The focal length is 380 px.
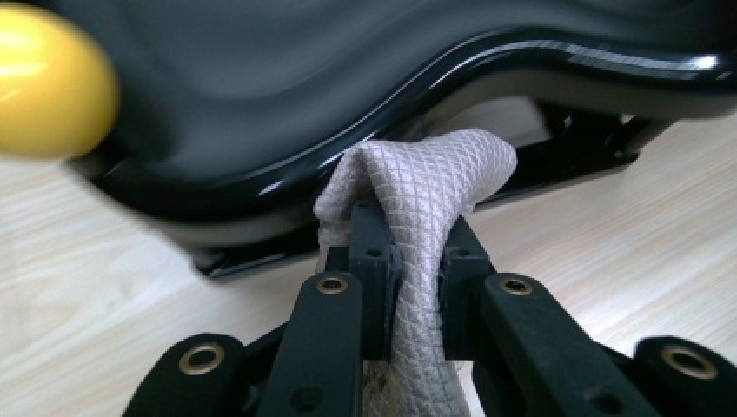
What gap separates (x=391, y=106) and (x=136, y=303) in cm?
16.6

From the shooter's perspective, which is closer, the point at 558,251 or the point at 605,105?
the point at 605,105

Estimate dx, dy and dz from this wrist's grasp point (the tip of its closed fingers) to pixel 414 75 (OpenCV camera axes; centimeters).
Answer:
(0.5, -5.0, 0.9)

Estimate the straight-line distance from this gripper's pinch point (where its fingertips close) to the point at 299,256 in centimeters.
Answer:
10.3

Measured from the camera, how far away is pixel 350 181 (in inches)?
3.92

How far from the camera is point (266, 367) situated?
2.68 inches

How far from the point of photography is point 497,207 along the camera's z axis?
0.729ft

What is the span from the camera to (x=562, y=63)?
0.122m

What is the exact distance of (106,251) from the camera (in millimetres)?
201

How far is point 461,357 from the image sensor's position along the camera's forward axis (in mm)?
82

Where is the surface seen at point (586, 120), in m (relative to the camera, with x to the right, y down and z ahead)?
(0.141, -0.056, 0.239)

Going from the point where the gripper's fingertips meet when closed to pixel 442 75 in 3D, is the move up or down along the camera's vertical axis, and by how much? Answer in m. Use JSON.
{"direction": "up", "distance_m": 0.049}

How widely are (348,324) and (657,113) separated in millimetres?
144

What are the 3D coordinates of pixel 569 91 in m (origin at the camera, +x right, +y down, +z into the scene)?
(0.071, -0.041, 0.131)

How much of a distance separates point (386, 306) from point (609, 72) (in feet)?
0.360

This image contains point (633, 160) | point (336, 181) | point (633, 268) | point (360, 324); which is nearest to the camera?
point (360, 324)

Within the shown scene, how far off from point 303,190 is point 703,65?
0.458ft

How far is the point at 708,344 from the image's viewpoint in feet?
0.644

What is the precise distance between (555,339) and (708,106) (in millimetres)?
132

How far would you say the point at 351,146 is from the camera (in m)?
0.100

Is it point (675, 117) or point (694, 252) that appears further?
point (694, 252)

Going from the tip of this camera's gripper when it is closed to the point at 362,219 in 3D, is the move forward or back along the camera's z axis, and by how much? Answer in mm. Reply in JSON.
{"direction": "back", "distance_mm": 18}

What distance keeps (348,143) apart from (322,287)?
45 mm

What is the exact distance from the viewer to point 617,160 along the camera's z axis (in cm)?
23.2

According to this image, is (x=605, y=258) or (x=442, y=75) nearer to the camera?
(x=442, y=75)

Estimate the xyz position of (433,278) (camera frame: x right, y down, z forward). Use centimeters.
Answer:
(1.5, 1.6, 8.4)

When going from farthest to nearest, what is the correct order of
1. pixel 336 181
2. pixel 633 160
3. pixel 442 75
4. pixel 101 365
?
pixel 633 160, pixel 101 365, pixel 442 75, pixel 336 181
